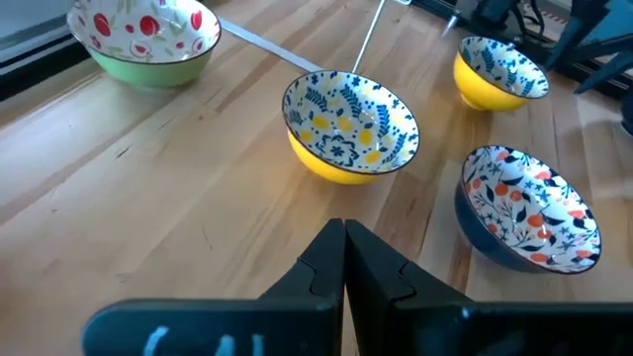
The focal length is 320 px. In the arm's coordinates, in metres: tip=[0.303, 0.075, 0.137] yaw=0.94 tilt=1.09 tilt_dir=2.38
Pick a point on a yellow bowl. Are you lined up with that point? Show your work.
Yellow bowl: at (487, 62)
Spot straight below the gripper: (286, 343)
Error right in the image ≈ 0.245 m
Error up in the image ≈ 0.356 m
Image right, in the arm's axes = (cos(yaw), sin(yaw)) = (cos(0.94), sin(0.94)) = (0.590, 0.808)
Image up, in the arm's axes = (-sin(yaw), cos(yaw)) = (-0.808, 0.590)
Move = error right × image right + error up × image up = 0.245 × (0.590, 0.808) + 0.356 × (-0.808, 0.590) = (-0.143, 0.408) m
New position = tip + move = (0.303, 0.075) + (-0.143, 0.408) = (0.160, 0.483) m
Length of the move = √((-0.143)² + 0.408²) = 0.432 m
Lined up (within 0.02 m)? 0.432 ≥ 0.02, so no
